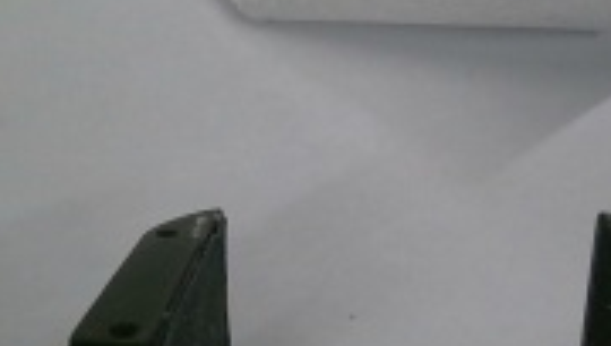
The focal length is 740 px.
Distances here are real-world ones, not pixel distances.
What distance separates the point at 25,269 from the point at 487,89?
120 millimetres

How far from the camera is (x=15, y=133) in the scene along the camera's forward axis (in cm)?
15.3

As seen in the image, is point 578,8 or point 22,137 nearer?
point 22,137

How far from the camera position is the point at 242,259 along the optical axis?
0.152 meters

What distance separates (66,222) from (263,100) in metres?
0.053

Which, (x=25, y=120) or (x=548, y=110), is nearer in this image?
(x=25, y=120)

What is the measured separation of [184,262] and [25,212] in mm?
69

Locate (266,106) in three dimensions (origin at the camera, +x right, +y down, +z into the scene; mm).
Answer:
(-9, -15, 172)

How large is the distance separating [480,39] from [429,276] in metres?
0.073

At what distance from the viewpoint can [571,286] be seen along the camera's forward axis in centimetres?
17.1

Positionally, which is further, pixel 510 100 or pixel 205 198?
pixel 510 100

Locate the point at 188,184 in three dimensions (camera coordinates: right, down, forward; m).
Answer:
(-0.024, 0.003, 0.157)

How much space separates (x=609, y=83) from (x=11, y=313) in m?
0.165

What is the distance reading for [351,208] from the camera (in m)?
0.165

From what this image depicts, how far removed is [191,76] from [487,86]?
7.6 centimetres

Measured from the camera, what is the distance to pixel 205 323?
0.092 meters

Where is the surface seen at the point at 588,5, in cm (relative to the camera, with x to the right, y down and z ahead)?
(6.9, -4.1, 18.2)

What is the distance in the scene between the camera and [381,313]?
155 millimetres

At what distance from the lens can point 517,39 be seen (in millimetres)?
205

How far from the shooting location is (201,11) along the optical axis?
180mm

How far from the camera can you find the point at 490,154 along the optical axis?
0.183 meters
